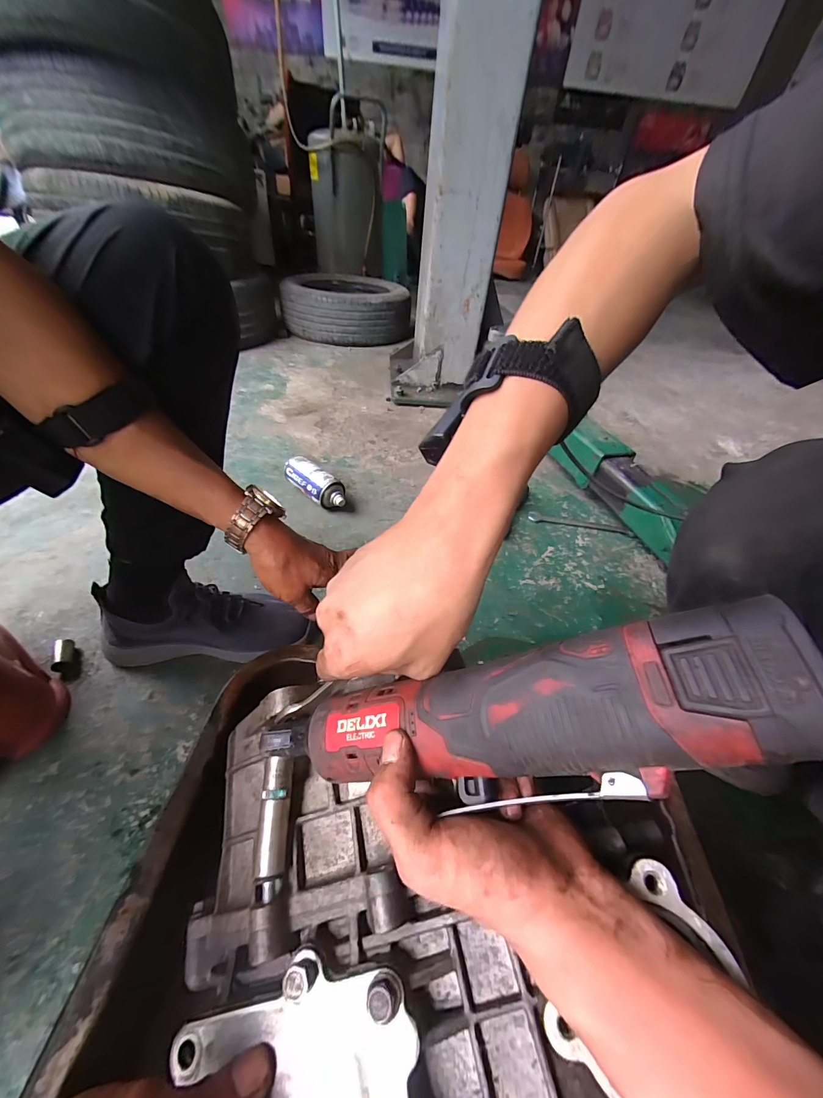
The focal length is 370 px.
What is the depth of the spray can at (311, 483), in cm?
76.3
